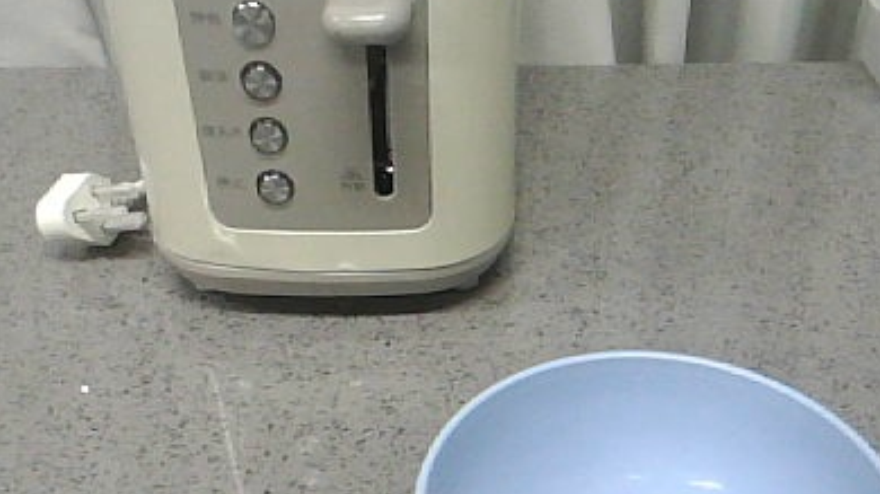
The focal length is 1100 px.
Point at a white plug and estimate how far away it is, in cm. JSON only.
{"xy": [82, 208], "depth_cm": 47.5}
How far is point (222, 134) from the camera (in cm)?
39.9
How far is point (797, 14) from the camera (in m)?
0.66
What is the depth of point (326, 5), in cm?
36.0
